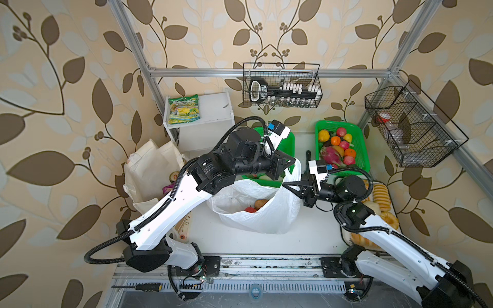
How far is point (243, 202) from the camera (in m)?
0.906
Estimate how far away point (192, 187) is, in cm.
39.4
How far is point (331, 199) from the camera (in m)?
0.578
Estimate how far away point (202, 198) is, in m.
0.405
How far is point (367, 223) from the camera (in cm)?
52.3
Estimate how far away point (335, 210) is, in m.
0.566
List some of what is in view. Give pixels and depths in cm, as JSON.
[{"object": "yellow lemon", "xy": [324, 135], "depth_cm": 109.6}, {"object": "orange fruit", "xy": [335, 140], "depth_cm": 110.6}]
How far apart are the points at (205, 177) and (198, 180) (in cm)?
1.6
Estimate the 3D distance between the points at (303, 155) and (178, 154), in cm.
68.7
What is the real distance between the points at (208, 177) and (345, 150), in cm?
91.5
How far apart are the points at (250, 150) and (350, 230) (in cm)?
39.0
